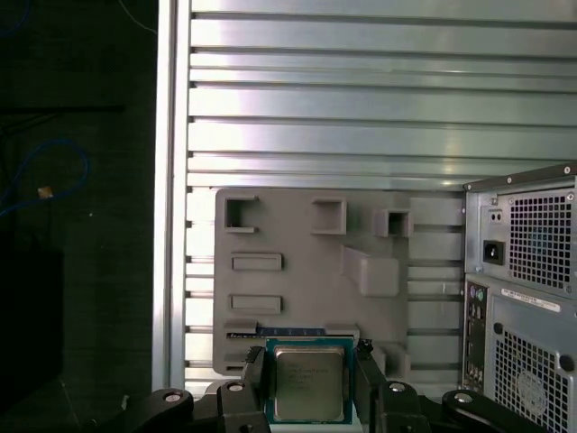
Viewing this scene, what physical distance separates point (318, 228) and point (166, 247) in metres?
0.176

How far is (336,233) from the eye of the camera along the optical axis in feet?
1.191

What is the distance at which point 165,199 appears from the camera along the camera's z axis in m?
0.407

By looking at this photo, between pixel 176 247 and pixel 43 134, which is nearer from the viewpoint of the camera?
pixel 176 247

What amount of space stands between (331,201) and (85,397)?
4.325 feet

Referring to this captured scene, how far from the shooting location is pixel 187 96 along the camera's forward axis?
409 mm

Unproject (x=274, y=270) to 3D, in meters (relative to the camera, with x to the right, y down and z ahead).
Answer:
(-0.014, 0.054, 0.401)

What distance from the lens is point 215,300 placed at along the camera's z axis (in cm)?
40.1

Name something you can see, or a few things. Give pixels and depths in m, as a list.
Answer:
- table (360, 108): 0.411 m
- cpu (307, 385): 0.149 m
- tray (297, 234): 0.402 m

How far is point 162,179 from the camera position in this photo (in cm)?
40.8

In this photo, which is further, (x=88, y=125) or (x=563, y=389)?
(x=88, y=125)

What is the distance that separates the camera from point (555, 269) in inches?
11.37

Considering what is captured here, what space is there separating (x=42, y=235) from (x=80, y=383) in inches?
21.14

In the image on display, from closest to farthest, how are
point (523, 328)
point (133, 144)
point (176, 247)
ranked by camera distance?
point (523, 328) → point (176, 247) → point (133, 144)

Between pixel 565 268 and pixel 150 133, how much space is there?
4.053ft

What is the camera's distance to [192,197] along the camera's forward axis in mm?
410

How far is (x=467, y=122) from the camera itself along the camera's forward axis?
412 millimetres

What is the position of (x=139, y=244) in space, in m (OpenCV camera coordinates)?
(-0.516, 0.082, 1.242)
